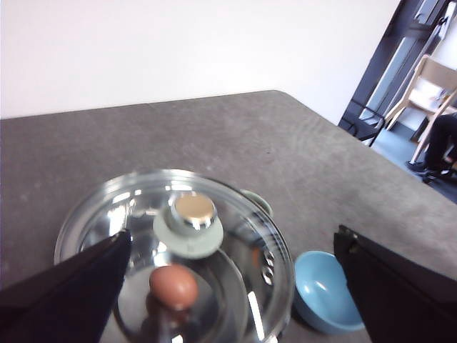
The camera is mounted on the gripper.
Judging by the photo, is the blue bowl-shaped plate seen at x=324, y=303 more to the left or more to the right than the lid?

Right

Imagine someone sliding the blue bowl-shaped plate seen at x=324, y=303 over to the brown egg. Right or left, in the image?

Left

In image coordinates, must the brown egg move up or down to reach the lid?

Up

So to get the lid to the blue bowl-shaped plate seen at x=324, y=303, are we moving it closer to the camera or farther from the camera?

Farther

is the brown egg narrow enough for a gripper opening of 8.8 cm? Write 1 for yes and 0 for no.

1

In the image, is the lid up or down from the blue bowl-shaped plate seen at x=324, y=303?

Up

